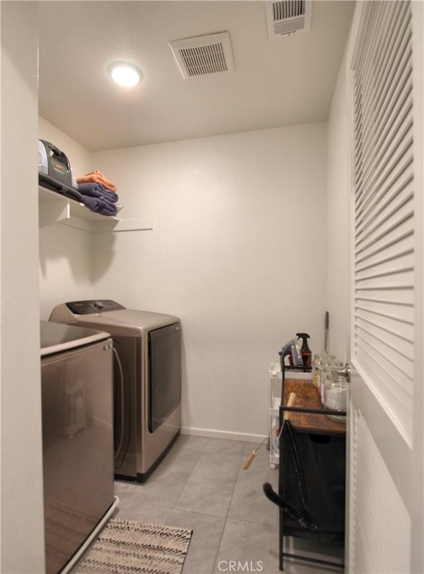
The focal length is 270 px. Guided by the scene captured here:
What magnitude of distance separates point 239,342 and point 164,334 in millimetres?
665

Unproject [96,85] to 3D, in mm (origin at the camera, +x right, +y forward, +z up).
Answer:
(-747, 1755, 1304)

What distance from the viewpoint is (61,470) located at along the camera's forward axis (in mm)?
1198

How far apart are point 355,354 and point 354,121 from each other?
2.86ft

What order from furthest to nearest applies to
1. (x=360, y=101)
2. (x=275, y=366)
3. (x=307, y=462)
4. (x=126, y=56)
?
(x=275, y=366), (x=126, y=56), (x=307, y=462), (x=360, y=101)

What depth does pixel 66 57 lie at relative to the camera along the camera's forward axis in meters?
1.54

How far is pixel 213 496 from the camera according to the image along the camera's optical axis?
1717 millimetres

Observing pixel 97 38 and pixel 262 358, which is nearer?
pixel 97 38

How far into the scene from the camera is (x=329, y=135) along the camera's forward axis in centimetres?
207

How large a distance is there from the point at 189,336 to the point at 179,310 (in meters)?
0.25

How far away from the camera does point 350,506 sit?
3.38ft

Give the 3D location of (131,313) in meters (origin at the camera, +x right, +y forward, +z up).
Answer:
(-0.67, 2.24, -0.22)

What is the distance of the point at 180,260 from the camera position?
246cm

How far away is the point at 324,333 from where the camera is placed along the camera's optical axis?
217cm

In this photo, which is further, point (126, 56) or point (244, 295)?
point (244, 295)

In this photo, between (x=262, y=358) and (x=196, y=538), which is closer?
(x=196, y=538)

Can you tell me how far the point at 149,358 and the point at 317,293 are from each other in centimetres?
140

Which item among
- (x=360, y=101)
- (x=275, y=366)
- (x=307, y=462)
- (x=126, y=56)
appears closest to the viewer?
(x=360, y=101)

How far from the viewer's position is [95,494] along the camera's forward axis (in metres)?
1.42

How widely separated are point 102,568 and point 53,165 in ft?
7.32

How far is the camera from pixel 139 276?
2559 mm

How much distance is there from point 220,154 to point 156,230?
878 millimetres

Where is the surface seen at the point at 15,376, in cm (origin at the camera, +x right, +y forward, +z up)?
(-45, 62, -21)
